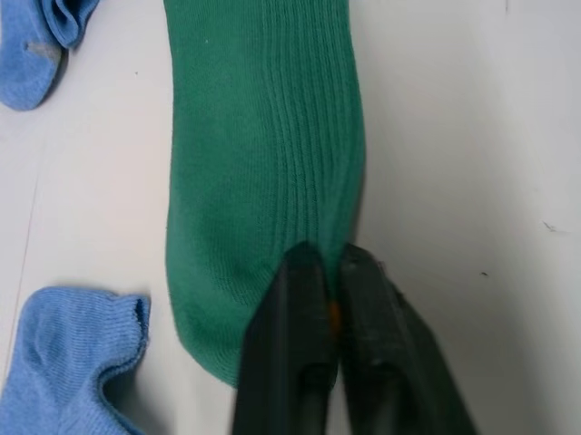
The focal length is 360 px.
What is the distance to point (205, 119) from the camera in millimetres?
134

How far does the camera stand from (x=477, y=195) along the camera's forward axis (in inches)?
3.76

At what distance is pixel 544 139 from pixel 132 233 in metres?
0.16

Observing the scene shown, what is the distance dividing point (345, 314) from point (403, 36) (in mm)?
92

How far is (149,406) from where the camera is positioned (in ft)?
0.44

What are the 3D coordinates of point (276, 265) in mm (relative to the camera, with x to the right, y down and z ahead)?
(-4, 14, 103)

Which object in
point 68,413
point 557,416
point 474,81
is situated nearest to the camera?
point 557,416

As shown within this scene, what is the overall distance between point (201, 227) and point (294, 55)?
64mm

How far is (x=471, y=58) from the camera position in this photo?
0.341 feet

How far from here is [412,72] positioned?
109 millimetres

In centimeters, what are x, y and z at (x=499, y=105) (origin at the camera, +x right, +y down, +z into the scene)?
(5.8, -3.1, 9.8)

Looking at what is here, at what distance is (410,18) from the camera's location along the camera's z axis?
0.373ft

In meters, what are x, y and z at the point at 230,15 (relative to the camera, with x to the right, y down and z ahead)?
(-0.023, -0.077, 0.135)

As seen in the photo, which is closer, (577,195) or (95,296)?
(577,195)

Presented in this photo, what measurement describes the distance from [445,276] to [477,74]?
0.06 metres

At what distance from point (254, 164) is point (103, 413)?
0.351ft

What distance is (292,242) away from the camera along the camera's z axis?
10.1cm

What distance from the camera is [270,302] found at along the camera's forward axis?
0.07 meters

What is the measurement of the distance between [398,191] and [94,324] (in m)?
0.14

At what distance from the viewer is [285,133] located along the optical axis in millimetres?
109

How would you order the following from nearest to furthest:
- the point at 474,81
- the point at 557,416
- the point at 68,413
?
the point at 557,416, the point at 474,81, the point at 68,413

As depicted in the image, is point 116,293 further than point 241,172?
Yes
